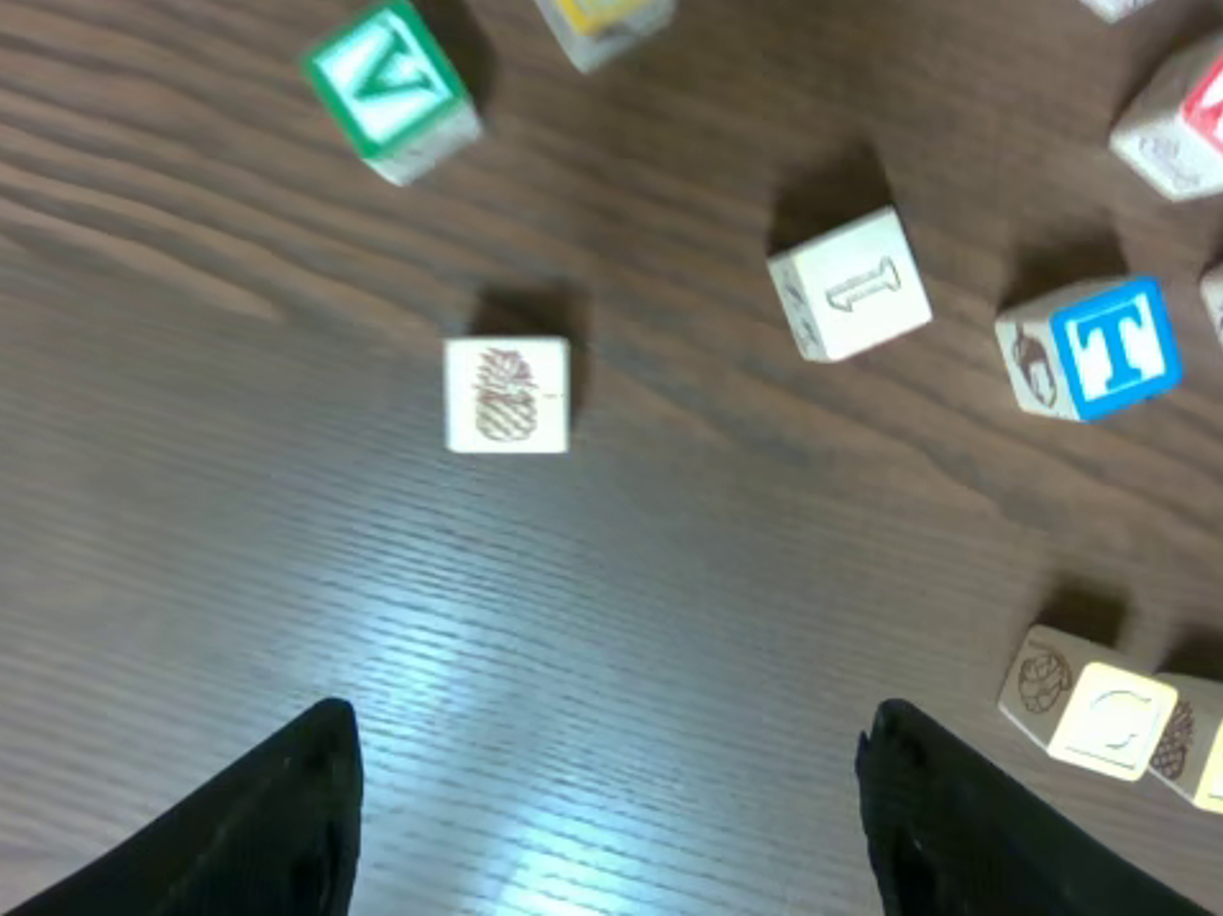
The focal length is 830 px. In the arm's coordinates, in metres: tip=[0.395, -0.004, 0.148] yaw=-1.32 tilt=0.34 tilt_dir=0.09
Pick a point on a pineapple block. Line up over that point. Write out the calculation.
Pineapple block: at (505, 369)
Where the gripper would land: (571, 509)
Offset right in the picture ~ -0.018 m
Offset up in the picture ~ 0.042 m
Picture right, in the arm's axes = (cos(yaw), sin(yaw)) = (cos(-1.32), sin(-1.32)) = (0.248, -0.969)
Picture up, in the arm's axes = (-sin(yaw), cos(yaw)) = (0.969, 0.248)
Move = offset right * picture right + offset up * picture up = -0.018 * (0.248, -0.969) + 0.042 * (0.969, 0.248) = (0.036, 0.028) m
New position = tip + move = (0.395, -0.004) + (0.036, 0.028) = (0.431, 0.024) m
Distance to move = sqrt(0.036**2 + 0.028**2) = 0.046 m
Lined up already (within 0.02 m)? 0.046 >= 0.02, so no
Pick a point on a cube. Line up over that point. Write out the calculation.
Cube: at (1221, 113)
Where the gripper would land: (571, 509)
Offset right in the picture ~ 0.165 m
Offset up in the picture ~ 0.108 m
Picture right, in the arm's axes = (cos(yaw), sin(yaw)) = (cos(-1.32), sin(-1.32)) = (0.248, -0.969)
Picture up, in the arm's axes = (-sin(yaw), cos(yaw)) = (0.969, 0.248)
Move = offset right * picture right + offset up * picture up = 0.165 * (0.248, -0.969) + 0.108 * (0.969, 0.248) = (0.146, -0.133) m
New position = tip + move = (0.395, -0.004) + (0.146, -0.133) = (0.541, -0.137) m
Distance to move = sqrt(0.146**2 + (-0.133)**2) = 0.197 m
Lined up already (within 0.02 m)? 0.197 >= 0.02, so no
